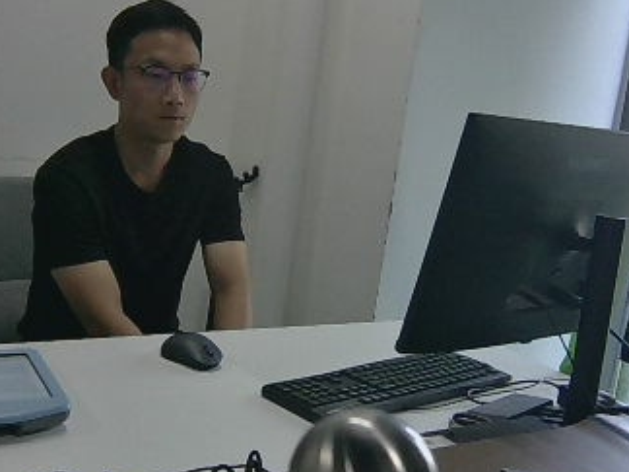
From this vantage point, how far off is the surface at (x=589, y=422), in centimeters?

~110.0 cm

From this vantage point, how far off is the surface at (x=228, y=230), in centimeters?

~188.0 cm

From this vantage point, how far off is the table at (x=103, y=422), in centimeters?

~113.7 cm

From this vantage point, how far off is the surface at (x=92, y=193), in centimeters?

~174.7 cm

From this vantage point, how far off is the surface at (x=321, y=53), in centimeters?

~276.7 cm

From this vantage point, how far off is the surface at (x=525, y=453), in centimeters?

~97.8 cm

